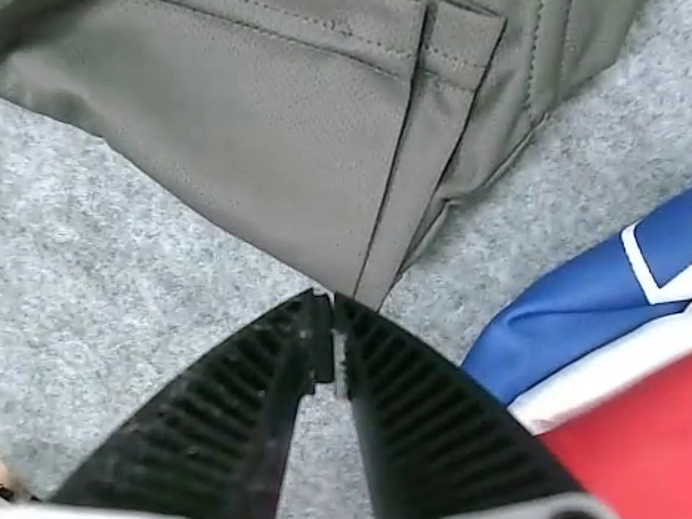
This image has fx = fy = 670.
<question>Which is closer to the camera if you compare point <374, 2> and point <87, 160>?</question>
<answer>point <374, 2></answer>
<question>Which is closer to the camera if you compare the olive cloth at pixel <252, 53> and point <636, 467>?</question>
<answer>point <636, 467></answer>
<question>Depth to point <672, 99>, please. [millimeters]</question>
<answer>175</answer>
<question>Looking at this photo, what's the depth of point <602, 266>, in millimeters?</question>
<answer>183</answer>
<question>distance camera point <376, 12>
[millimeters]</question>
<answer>168</answer>
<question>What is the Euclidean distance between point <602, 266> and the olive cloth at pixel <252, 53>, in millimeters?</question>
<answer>111</answer>
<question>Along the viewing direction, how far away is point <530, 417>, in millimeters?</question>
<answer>181</answer>
